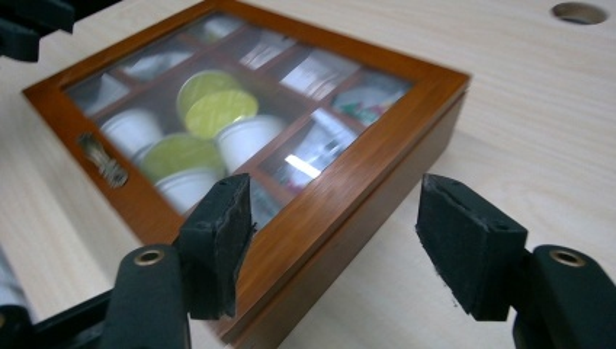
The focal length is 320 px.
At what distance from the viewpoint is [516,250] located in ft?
0.222

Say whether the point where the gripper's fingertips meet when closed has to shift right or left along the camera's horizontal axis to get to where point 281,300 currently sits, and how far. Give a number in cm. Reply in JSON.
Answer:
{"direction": "left", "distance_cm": 2.0}

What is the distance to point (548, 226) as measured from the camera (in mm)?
191

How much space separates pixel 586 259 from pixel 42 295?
270 mm

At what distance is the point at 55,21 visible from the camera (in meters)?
0.269

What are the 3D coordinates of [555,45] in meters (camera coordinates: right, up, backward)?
(0.238, 0.123, -0.300)

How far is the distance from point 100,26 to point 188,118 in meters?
0.344

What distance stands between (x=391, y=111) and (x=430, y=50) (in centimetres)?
17.8

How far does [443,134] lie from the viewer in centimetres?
21.0

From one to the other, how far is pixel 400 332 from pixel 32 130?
37.2cm

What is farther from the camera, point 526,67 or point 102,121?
point 526,67

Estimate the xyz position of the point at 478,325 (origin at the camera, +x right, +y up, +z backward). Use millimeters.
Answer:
(89, -79, -163)

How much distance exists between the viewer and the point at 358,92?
208mm

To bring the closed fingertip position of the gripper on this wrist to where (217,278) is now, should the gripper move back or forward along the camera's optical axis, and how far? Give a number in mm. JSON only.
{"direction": "back", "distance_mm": 43}

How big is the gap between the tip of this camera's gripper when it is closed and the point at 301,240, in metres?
0.035

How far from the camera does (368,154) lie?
0.163 metres

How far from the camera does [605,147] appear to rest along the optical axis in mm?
222

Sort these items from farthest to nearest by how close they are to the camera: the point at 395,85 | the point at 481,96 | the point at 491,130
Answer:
the point at 481,96
the point at 491,130
the point at 395,85

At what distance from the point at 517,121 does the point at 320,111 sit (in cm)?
16.4

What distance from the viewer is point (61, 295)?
0.198 metres

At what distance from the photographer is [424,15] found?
1.178 ft

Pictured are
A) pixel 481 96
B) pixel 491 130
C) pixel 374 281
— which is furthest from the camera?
pixel 481 96

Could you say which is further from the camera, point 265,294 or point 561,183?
point 561,183

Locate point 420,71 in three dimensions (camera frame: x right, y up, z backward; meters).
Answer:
(0.073, 0.066, -0.204)

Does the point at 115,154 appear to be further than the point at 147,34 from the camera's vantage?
No

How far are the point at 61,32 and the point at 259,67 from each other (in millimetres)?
378

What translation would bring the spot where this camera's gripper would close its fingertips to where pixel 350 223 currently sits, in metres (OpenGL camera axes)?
(0.012, -0.017, -0.043)
